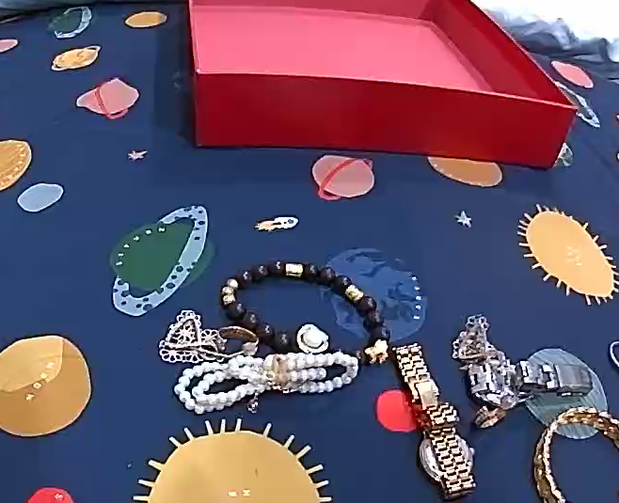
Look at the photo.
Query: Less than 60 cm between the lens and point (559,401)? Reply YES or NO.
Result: YES.
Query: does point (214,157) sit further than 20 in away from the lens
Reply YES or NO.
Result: NO.
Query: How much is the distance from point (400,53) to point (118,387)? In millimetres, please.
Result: 369
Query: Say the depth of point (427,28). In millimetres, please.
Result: 516
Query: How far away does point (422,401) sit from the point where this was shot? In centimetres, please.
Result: 22.6
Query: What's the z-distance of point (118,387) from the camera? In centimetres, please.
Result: 21.1
